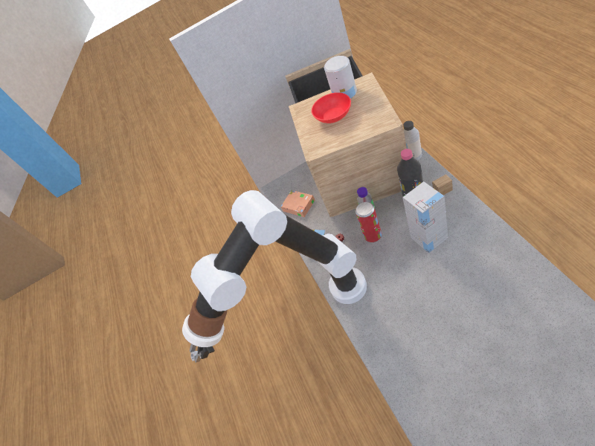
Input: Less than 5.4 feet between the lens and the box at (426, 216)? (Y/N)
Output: Y
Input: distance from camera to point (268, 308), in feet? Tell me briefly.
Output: Roughly 6.6 feet from the viewpoint.
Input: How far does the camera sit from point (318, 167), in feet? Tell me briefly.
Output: Depth: 4.0 feet.
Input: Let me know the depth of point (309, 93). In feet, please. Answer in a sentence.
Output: It's about 5.1 feet away.
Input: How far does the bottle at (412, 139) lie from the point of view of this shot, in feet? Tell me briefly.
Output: 4.4 feet or so.
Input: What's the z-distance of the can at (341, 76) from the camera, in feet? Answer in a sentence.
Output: The depth is 4.0 feet.
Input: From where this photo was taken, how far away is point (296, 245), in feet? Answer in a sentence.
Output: The depth is 3.0 feet.
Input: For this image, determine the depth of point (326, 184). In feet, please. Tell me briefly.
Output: Looks like 4.1 feet.
